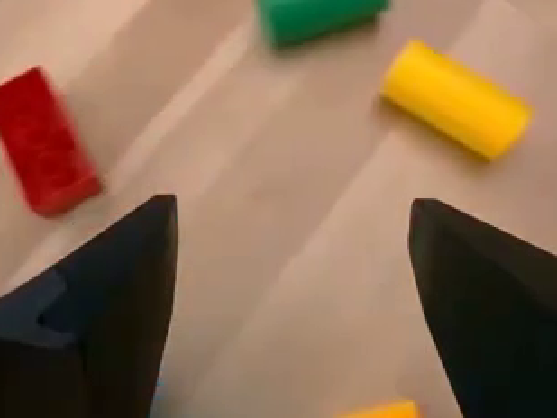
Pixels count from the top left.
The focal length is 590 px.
If you cut the photo vertically between the yellow cylinder seen at (458,99) and the red brick seen at (40,141), would the red brick seen at (40,141) be on the left-hand piece? Answer: yes
If we want the yellow cylinder seen at (458,99) and the red brick seen at (40,141) less likely to touch, which way should the red brick seen at (40,141) be nudged sideways in the picture, right or left? Answer: left
